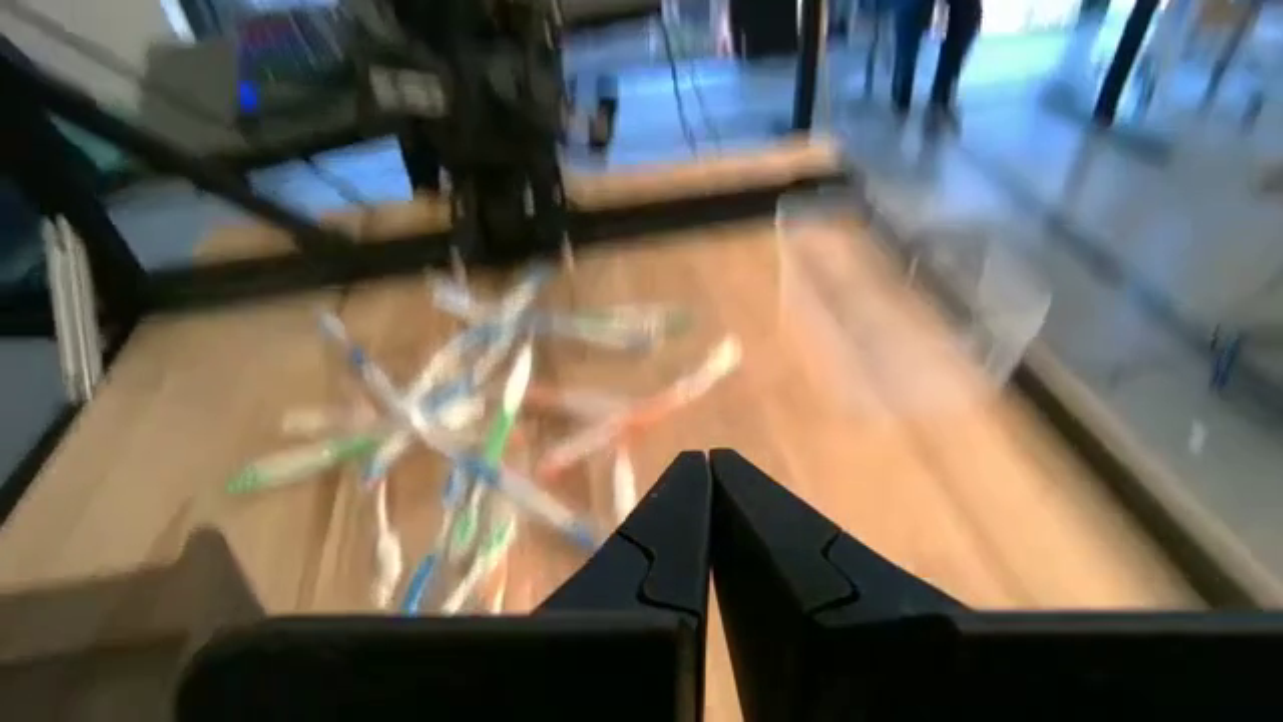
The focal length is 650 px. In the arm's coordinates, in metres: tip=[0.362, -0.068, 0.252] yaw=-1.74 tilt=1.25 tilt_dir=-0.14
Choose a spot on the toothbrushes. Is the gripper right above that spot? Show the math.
Toothbrushes: at (496, 426)
Where the gripper would land: below the picture
Gap right in the picture ~ -0.147 m
Gap up in the picture ~ 0.260 m
Picture right, in the arm's axes = (cos(yaw), sin(yaw)) = (cos(-1.74), sin(-1.74)) = (-0.168, -0.986)
Picture up, in the arm's axes = (-sin(yaw), cos(yaw)) = (0.986, -0.168)
Move = gap right * picture right + gap up * picture up = -0.147 * (-0.168, -0.986) + 0.260 * (0.986, -0.168) = (0.281, 0.101) m
Goal = tip + move = (0.362, -0.068) + (0.281, 0.101) = (0.643, 0.033) m
Distance to move = sqrt(0.281**2 + 0.101**2) = 0.299 m
Lined up (within 0.02 m)? 0.299 >= 0.02, so no
